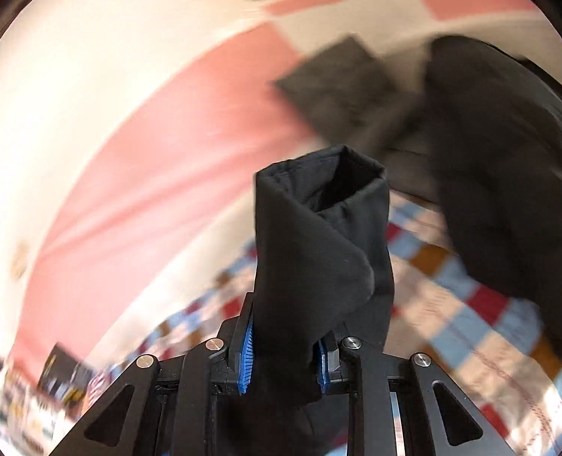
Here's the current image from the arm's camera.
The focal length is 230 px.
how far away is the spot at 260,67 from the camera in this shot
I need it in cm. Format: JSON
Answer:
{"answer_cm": 62.3}
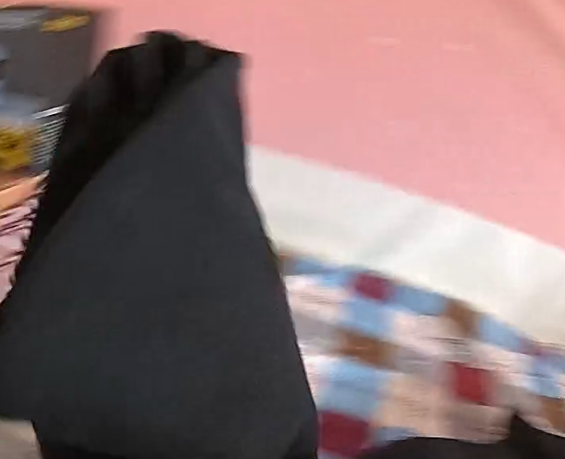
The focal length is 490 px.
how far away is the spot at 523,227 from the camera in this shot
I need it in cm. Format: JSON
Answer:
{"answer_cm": 67.9}
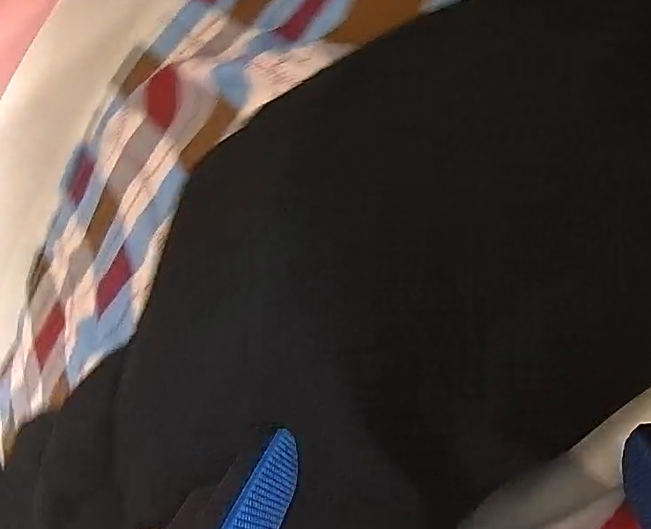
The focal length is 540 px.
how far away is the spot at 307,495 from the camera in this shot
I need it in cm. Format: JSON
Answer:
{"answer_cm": 12.6}
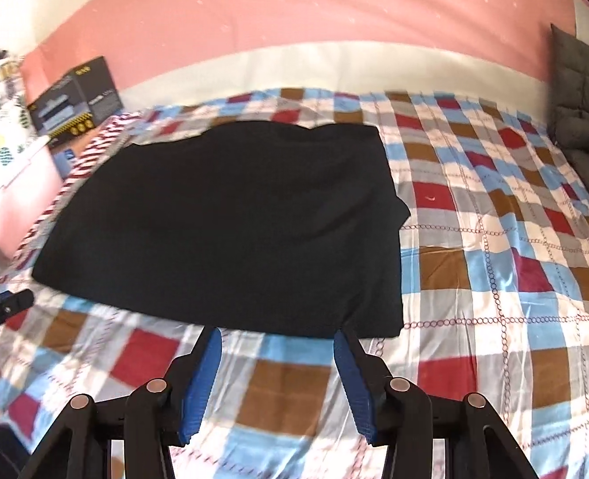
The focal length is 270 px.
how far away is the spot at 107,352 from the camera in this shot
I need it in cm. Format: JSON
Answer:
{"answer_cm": 24.7}
